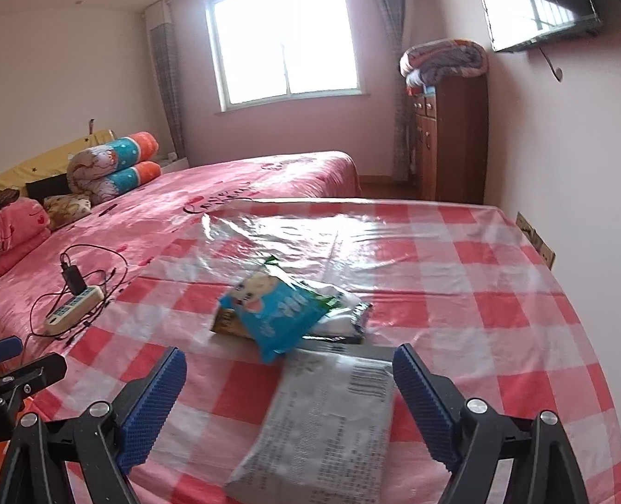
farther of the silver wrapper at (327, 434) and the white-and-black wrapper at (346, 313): white-and-black wrapper
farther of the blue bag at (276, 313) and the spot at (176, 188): spot at (176, 188)
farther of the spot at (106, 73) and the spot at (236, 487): spot at (106, 73)
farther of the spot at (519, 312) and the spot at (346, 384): spot at (519, 312)
